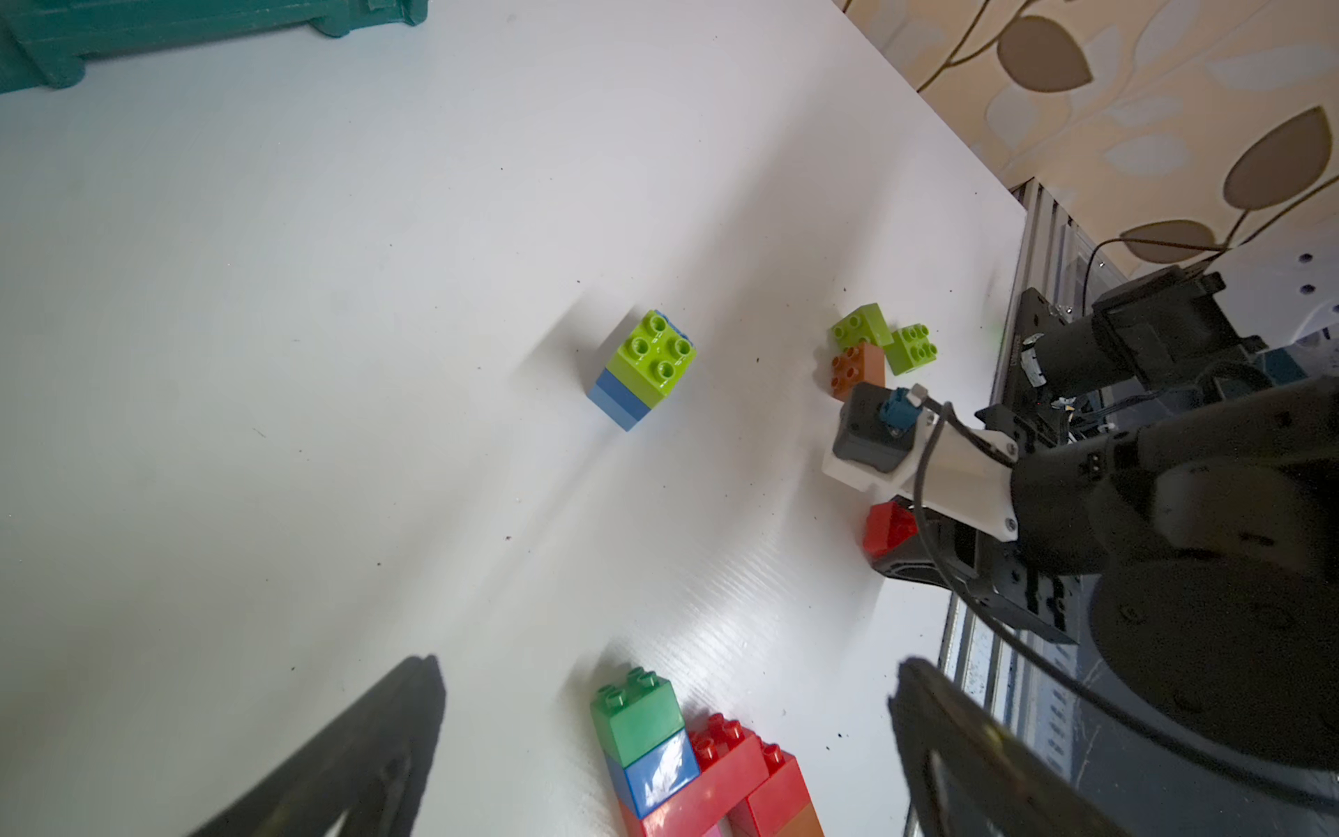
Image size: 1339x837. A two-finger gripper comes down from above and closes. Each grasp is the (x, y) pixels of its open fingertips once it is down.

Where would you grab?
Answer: [[602, 338], [678, 406]]

